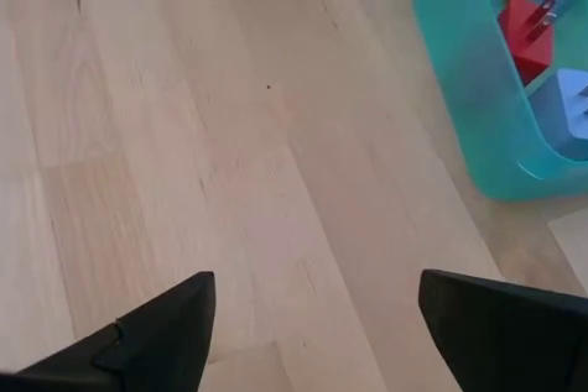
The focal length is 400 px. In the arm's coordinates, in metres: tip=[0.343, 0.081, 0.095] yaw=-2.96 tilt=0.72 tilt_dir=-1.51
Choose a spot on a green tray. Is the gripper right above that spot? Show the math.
Green tray: at (473, 136)
Spot straight below the gripper: (284, 329)
Gap right in the picture ≈ 0.117 m
Gap up in the picture ≈ 0.116 m
Picture right, in the arm's axes = (cos(yaw), sin(yaw)) = (cos(-2.96), sin(-2.96)) = (-0.984, -0.181)
Picture up, in the arm's axes = (-sin(yaw), cos(yaw)) = (0.181, -0.984)
Move = gap right · picture right + gap up · picture up = 0.117 · (-0.984, -0.181) + 0.116 · (0.181, -0.984) = (-0.094, -0.135) m
New position = tip + move = (0.343, 0.081) + (-0.094, -0.135) = (0.249, -0.054) m
Length of the move = √((-0.094)² + (-0.135)²) = 0.165 m
Lined up (within 0.02 m)? 0.165 ≥ 0.02, so no
